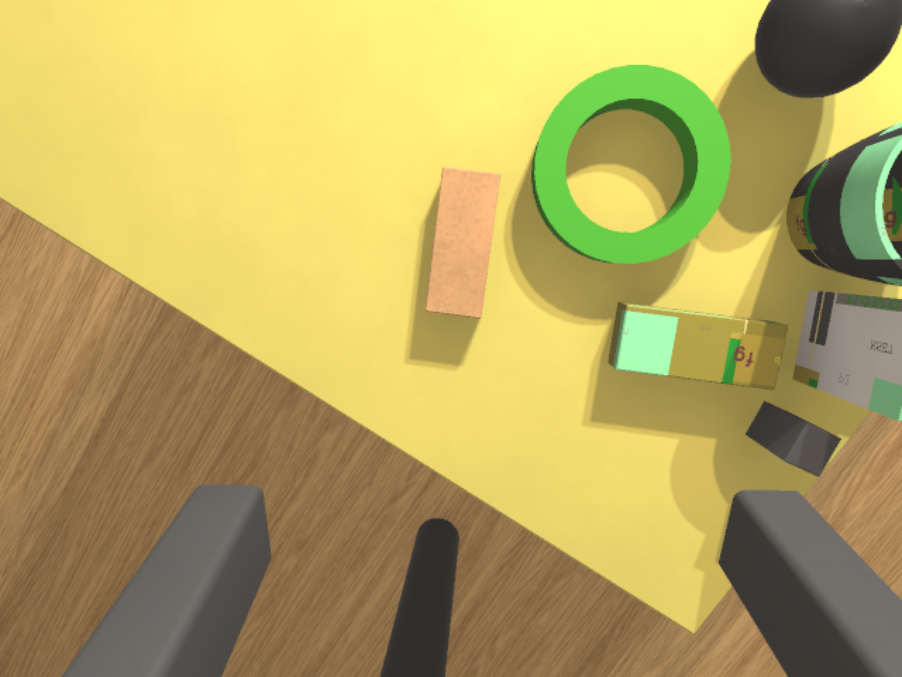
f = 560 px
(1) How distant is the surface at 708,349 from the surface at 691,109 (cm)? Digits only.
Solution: 14.0
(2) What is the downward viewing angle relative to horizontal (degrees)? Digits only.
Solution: 81
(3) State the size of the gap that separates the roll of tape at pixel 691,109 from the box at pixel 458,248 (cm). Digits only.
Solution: 2.0
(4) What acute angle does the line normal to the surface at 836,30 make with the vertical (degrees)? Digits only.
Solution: 25
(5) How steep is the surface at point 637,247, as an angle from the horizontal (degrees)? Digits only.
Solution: 0
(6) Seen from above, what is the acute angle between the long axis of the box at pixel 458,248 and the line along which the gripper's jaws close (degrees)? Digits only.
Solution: 83
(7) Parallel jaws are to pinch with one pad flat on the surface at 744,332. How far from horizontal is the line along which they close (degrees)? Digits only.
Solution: 90
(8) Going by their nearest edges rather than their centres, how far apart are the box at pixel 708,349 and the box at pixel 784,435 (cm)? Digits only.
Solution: 1.4
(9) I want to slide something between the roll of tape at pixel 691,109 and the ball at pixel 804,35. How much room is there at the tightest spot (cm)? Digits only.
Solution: 3.0
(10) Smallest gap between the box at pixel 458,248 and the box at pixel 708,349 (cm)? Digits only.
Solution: 8.6
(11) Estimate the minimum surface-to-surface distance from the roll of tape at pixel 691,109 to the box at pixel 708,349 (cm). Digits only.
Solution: 2.5
